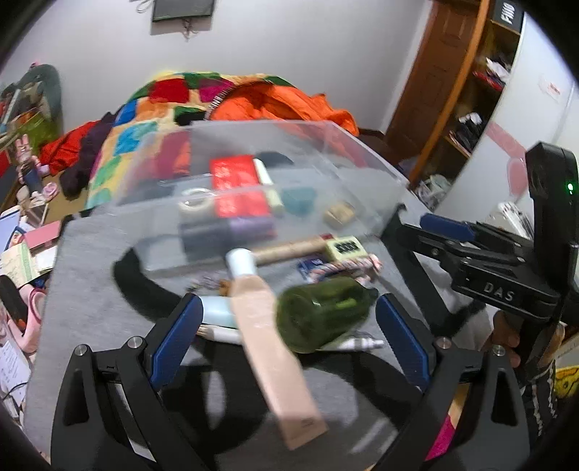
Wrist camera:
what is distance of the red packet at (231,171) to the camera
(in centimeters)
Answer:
25.1 centimeters
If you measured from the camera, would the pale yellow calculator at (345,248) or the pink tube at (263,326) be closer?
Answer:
the pink tube
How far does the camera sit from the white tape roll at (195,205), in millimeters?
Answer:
140 millimeters
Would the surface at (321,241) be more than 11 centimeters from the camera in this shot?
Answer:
yep
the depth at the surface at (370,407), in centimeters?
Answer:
11.4 centimeters
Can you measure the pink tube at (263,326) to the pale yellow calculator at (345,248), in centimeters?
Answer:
9.9 centimeters
